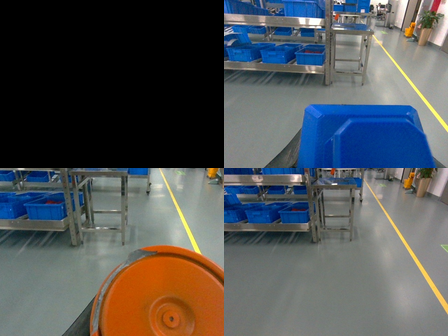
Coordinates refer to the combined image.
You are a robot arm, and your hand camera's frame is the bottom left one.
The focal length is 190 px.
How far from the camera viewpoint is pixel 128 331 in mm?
77

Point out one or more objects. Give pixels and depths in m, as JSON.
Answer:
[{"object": "orange cap", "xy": [170, 313], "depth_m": 0.076}]

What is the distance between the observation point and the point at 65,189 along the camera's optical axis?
1771 millimetres

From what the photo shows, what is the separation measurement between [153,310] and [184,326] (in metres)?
0.014

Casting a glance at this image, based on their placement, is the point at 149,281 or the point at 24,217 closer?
the point at 149,281

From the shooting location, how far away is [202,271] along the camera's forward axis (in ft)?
0.235

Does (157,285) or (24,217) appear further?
(24,217)

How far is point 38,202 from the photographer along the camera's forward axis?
6.754 feet

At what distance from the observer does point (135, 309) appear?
0.080 metres

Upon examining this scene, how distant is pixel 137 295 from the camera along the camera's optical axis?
8.1 centimetres

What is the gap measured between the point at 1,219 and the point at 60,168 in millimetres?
775

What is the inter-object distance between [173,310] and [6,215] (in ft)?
7.134

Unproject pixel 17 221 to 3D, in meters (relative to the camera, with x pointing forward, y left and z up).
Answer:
(1.881, 0.898, 0.296)

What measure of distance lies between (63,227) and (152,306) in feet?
6.119

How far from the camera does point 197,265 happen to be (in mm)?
72

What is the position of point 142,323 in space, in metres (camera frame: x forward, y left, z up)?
(0.078, -0.013, -0.030)

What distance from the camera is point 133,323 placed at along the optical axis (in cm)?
7.8
